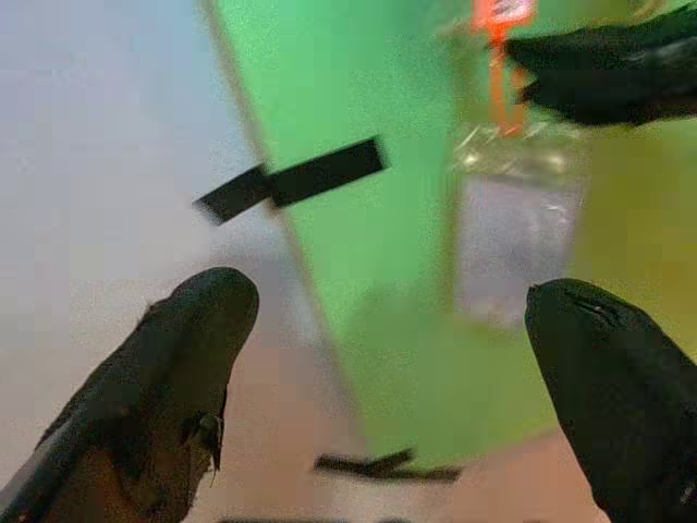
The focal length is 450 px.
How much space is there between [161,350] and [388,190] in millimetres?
179

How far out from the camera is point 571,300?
83mm

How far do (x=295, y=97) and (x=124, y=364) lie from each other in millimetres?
167

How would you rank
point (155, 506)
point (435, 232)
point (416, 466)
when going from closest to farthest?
point (155, 506), point (435, 232), point (416, 466)

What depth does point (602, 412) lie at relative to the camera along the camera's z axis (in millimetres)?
71

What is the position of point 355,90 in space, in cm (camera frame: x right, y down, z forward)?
(0.2, -7.9, 20.7)

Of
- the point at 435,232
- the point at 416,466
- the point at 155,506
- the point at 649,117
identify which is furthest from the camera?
the point at 416,466

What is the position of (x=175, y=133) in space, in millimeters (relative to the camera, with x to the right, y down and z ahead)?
(-81, -58, 202)

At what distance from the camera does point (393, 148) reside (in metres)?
0.22

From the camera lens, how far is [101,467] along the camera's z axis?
0.05 m

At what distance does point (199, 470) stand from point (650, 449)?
67mm

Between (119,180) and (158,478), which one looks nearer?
(158,478)

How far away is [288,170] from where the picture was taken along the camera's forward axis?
219 millimetres

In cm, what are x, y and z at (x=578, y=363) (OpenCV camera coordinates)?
(4.0, 1.8, 7.8)

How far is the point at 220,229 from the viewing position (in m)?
0.23

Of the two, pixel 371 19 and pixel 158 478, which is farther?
pixel 371 19

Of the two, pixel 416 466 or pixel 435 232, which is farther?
pixel 416 466

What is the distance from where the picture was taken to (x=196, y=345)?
7.2 centimetres

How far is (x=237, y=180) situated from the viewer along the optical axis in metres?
0.22

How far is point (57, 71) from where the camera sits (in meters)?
0.18

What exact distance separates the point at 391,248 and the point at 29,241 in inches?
7.03

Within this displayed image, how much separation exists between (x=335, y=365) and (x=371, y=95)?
16.0cm

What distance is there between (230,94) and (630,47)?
0.504 feet
